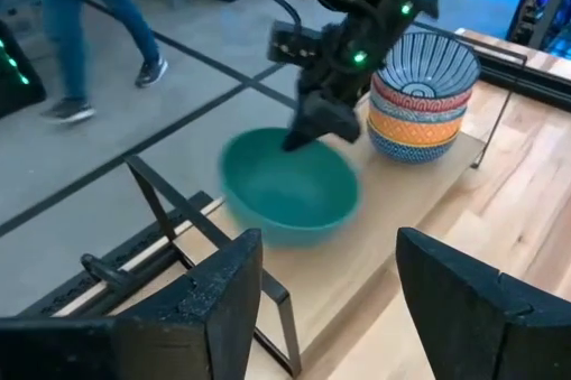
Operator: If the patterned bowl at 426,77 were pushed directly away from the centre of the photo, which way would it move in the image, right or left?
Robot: right
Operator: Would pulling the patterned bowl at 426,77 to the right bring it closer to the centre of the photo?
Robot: no
